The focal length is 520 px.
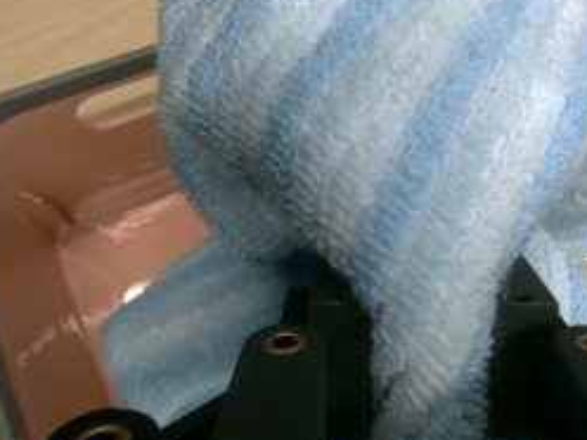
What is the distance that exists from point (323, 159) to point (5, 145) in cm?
20.7

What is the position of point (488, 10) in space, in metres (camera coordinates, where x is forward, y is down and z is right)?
(0.083, -0.035, 0.033)

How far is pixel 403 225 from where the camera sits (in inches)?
3.08

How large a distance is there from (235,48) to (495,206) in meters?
0.050

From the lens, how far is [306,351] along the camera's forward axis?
0.233 feet

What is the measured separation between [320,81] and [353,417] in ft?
0.177

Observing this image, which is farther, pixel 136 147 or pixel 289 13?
pixel 136 147

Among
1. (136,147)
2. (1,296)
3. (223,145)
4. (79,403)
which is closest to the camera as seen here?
(223,145)

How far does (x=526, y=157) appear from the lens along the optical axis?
0.077 metres

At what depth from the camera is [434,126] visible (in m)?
0.079

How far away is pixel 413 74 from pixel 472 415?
5.4 cm

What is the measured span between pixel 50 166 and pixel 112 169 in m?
0.033

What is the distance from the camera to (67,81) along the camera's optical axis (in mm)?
236

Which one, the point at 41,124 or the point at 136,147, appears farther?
the point at 136,147

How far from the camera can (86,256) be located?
11.73 inches

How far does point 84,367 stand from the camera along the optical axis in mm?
261

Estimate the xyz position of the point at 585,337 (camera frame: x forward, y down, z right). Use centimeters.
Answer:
(6.8, 1.7, 4.2)

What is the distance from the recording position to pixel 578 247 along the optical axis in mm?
137

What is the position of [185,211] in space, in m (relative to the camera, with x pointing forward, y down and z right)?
(0.306, -0.005, -0.060)

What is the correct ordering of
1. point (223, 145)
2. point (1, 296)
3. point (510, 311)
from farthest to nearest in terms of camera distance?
point (1, 296) > point (223, 145) > point (510, 311)

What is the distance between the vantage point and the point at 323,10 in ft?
0.278

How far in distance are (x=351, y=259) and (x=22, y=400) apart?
16.8 centimetres

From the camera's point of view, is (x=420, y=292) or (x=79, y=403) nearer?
(x=420, y=292)
